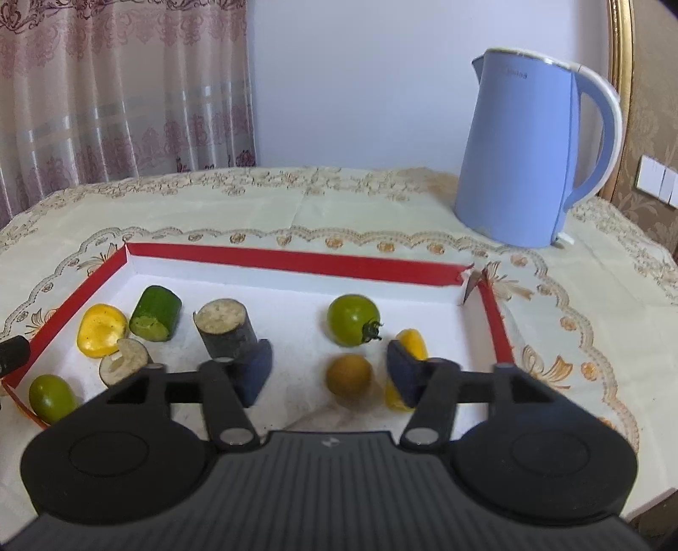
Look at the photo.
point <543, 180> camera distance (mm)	287
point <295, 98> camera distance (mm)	1063
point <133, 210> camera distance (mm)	408
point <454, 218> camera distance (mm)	383
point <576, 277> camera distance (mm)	274
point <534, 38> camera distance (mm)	598
